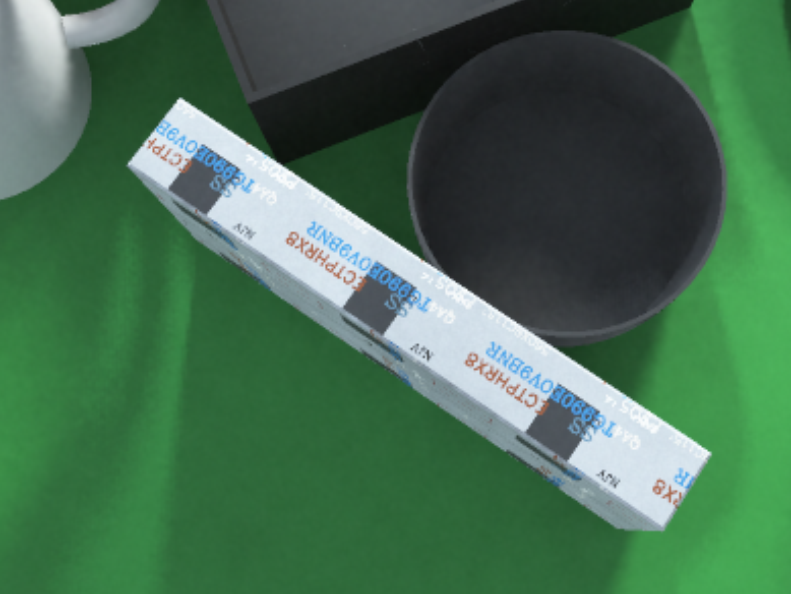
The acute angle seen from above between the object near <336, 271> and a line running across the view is 35°.
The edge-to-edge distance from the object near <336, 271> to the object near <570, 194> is 0.4 cm.
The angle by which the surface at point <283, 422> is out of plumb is 90°.
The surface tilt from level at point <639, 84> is 86°.
